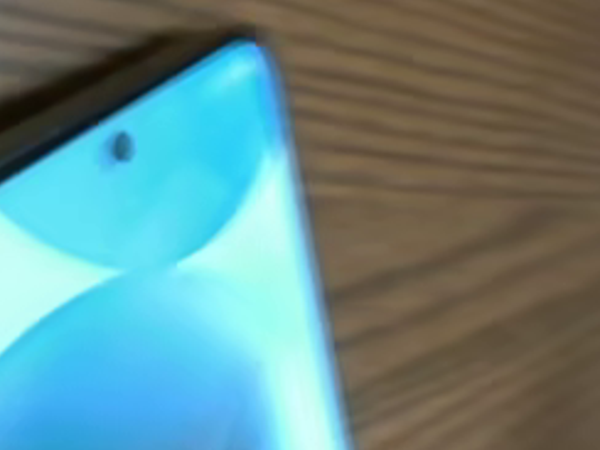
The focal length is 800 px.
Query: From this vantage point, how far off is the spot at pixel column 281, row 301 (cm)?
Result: 11.9
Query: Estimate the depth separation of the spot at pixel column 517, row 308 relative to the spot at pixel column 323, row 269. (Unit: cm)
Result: 6.1
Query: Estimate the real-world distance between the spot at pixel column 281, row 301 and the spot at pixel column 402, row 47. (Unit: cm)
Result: 5.9
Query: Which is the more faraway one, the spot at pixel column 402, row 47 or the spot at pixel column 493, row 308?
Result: spot at pixel column 493, row 308
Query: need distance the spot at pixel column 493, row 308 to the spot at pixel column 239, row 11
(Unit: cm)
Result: 10.5
